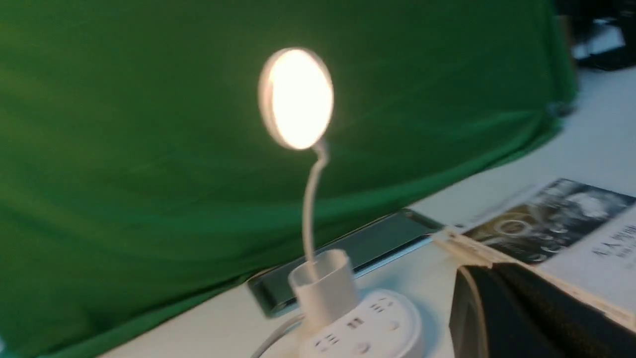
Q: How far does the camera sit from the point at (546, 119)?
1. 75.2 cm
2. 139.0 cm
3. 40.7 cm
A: 1
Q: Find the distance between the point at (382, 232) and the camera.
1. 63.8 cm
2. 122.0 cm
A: 1
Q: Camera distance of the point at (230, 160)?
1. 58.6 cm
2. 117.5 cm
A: 1
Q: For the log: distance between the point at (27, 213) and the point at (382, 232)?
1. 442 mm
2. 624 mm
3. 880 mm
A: 1
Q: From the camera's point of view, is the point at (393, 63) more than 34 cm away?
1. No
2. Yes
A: 2
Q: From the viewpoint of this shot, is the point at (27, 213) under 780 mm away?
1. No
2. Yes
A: 2
